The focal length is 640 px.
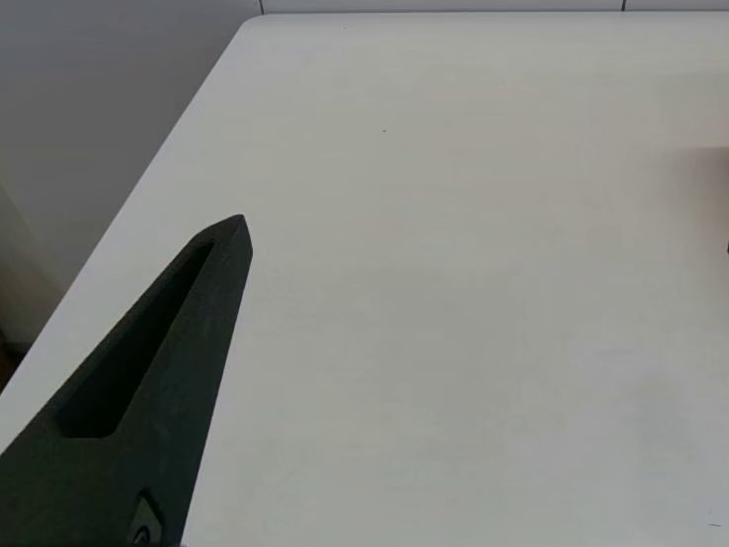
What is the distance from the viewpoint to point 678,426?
301 mm

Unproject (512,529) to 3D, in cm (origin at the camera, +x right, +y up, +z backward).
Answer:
(6.5, -11.2, -27.5)

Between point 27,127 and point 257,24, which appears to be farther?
point 27,127

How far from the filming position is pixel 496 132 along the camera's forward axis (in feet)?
1.655

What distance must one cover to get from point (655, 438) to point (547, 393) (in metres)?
0.057

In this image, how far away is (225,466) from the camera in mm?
317

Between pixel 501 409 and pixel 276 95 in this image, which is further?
pixel 276 95

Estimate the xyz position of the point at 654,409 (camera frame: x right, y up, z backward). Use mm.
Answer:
(147, -69, -310)

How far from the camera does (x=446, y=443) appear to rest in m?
0.311

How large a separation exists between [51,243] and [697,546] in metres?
0.945

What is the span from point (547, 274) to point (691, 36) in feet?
1.275

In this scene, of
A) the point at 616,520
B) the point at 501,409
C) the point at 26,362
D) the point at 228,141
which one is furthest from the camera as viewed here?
the point at 228,141

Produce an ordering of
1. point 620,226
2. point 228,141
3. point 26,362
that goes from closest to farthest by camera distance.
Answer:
point 26,362
point 620,226
point 228,141

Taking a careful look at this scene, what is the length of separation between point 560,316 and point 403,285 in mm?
96

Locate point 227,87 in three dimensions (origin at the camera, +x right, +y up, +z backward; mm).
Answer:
(-118, 165, -584)

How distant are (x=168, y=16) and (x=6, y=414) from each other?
1.658 ft

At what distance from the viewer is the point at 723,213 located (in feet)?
1.352

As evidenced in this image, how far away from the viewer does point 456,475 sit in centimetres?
29.8

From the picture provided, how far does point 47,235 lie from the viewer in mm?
973

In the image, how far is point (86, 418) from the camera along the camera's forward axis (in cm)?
8.5

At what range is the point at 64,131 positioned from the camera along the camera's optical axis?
0.835 meters

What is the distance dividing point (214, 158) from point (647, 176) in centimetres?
32.7

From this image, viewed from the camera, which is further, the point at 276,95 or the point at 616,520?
the point at 276,95
